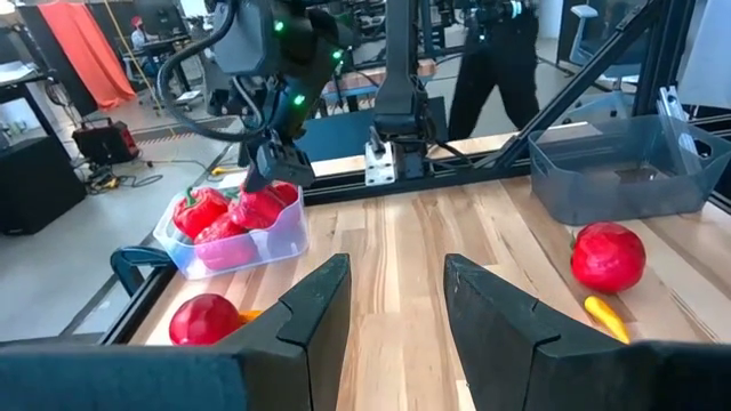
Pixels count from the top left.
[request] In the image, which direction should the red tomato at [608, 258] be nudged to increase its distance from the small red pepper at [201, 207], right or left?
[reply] right
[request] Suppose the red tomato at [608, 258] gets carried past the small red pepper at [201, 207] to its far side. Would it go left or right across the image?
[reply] left
